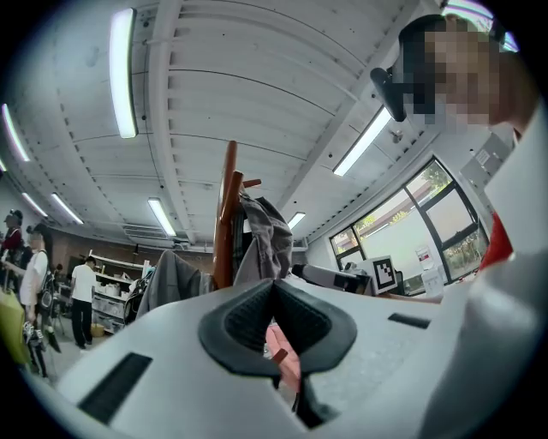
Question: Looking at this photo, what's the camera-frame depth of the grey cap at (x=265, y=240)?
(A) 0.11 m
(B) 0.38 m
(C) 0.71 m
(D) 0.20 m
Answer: (D) 0.20 m

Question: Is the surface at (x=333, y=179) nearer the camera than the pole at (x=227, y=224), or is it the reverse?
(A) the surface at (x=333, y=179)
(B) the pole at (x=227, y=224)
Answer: (B) the pole at (x=227, y=224)

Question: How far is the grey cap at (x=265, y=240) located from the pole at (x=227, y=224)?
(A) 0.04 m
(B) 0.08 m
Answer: (B) 0.08 m

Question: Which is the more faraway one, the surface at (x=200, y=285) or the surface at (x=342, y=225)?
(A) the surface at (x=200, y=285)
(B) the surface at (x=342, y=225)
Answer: (B) the surface at (x=342, y=225)

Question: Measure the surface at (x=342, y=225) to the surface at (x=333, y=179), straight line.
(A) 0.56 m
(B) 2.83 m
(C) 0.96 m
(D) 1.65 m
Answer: (D) 1.65 m

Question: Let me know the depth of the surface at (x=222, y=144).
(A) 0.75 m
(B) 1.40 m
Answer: (B) 1.40 m

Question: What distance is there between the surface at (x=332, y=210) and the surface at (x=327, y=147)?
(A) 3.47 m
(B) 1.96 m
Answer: (B) 1.96 m

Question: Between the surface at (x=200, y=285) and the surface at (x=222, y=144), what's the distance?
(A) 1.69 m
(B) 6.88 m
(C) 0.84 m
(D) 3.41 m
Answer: (A) 1.69 m

